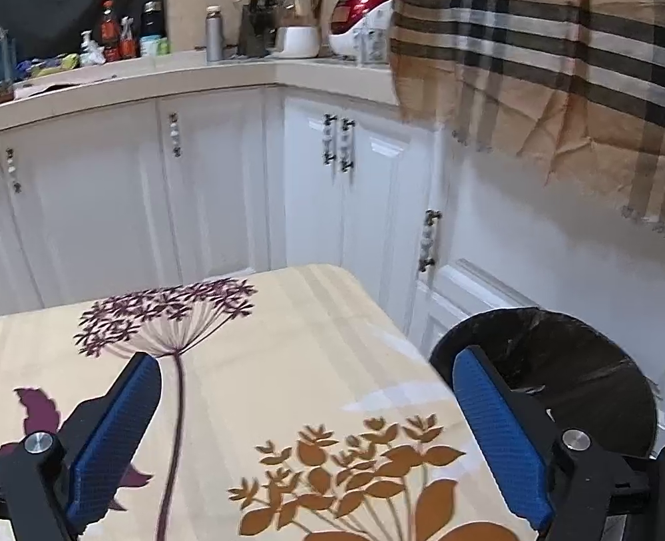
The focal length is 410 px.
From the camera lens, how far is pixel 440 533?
0.182 meters

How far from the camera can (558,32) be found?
0.340 meters

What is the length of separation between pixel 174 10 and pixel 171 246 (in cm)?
91.4

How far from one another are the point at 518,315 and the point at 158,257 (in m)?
0.964

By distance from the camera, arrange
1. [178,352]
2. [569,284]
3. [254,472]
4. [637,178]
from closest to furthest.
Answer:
[254,472], [178,352], [637,178], [569,284]

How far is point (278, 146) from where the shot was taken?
3.703 feet

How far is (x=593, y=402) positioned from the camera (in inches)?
15.86

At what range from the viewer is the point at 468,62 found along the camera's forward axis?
0.469m

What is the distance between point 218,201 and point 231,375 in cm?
90.9

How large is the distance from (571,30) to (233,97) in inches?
34.19

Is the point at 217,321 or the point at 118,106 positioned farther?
the point at 118,106

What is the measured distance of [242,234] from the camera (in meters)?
1.212

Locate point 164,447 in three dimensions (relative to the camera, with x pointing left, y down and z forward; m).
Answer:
(0.103, 0.113, 0.224)

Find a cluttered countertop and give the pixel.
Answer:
(101,80)

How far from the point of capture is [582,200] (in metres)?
0.444

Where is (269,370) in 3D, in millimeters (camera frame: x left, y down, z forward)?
(45, 73, 290)

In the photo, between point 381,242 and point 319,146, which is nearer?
point 381,242

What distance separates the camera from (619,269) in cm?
41.8

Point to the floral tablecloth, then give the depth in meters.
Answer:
(234, 334), 0.320 meters
